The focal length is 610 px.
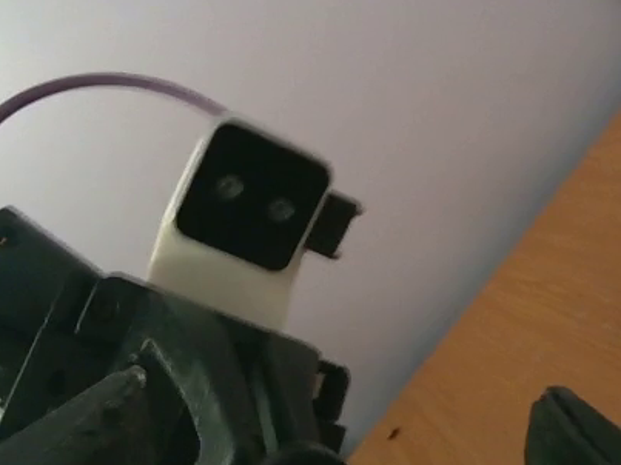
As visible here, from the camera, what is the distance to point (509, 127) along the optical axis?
0.742 metres

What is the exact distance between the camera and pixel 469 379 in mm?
615

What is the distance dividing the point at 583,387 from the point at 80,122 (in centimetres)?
56.0

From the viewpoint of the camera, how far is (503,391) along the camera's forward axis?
1.831 feet

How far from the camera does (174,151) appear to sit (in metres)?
0.683

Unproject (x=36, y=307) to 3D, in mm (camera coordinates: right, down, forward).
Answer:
(-106, 29, 240)

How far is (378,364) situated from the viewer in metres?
0.758

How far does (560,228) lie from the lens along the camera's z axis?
64.9 cm

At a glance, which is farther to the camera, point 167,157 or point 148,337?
point 167,157

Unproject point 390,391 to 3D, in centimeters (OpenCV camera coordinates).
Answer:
(10.1, 20.0, 76.6)

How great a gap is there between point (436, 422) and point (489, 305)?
143mm

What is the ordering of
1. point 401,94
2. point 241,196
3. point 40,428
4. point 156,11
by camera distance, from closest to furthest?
point 40,428
point 241,196
point 156,11
point 401,94

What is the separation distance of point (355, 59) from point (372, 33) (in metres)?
0.037

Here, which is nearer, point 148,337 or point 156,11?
point 148,337

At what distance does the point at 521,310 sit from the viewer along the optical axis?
2.017 ft

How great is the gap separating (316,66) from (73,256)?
495 millimetres

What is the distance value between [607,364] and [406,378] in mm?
330

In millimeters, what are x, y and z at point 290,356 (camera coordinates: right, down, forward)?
(-5, 35, 172)

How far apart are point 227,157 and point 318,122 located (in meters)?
0.530

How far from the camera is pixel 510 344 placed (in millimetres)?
595

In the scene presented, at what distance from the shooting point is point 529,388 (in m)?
0.529

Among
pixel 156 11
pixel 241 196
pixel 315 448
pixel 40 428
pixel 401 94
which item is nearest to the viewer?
pixel 40 428

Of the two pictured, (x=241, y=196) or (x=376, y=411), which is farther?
(x=376, y=411)
